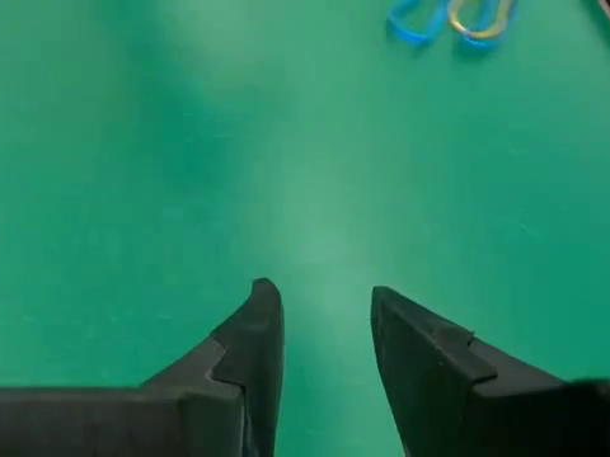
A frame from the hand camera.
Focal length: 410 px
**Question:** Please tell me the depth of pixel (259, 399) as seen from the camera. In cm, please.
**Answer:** 7.3 centimetres

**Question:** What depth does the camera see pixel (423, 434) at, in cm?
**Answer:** 7.6 centimetres

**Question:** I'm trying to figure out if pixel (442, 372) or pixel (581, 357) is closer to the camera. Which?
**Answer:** pixel (442, 372)

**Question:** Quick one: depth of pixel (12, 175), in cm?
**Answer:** 23.2 centimetres

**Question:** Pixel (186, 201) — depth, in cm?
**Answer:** 23.3 centimetres

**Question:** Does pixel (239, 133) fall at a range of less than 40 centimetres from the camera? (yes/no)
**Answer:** yes

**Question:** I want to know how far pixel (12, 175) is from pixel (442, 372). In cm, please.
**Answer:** 26.0 centimetres

